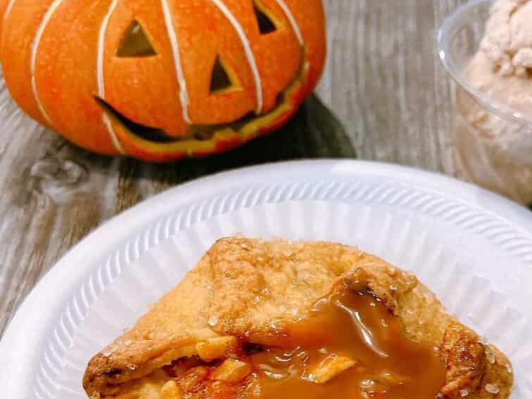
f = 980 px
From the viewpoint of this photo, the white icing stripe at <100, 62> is 0.321 meters away.
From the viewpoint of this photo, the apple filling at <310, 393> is 0.251 meters away.
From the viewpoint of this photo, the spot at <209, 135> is 0.348 meters away.
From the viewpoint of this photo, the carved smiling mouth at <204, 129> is 0.347 meters away.
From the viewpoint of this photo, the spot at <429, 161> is 0.373 meters away.
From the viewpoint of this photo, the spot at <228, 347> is 0.258 meters away.
